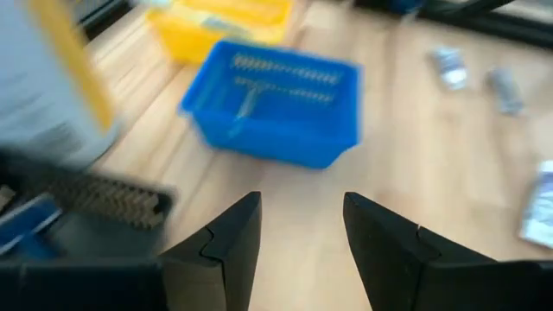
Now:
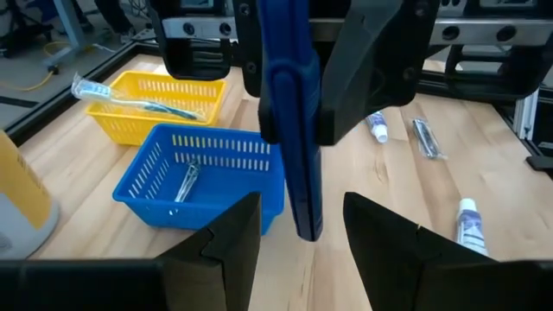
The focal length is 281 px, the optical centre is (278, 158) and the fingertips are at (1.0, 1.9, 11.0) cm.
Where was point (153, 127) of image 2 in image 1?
[215, 43]
